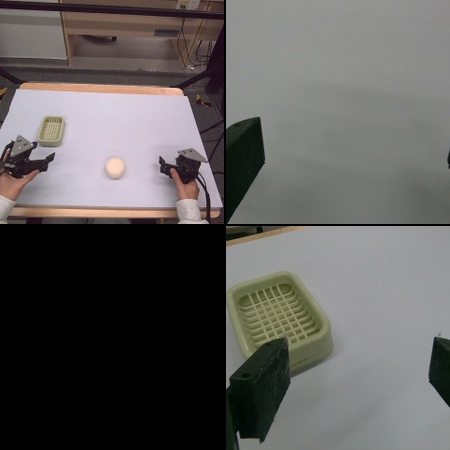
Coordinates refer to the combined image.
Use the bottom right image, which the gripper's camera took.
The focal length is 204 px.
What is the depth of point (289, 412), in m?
0.175
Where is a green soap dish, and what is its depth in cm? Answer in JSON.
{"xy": [278, 318], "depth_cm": 22.8}
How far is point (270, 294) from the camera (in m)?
0.255
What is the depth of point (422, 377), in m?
0.194
